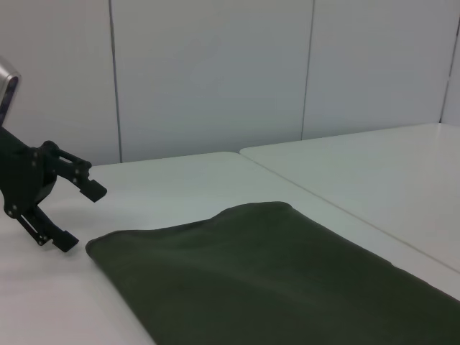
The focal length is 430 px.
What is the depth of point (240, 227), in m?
0.511
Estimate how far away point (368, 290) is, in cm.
41.8
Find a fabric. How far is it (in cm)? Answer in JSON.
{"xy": [256, 274], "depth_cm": 43.2}
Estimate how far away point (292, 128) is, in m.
0.932
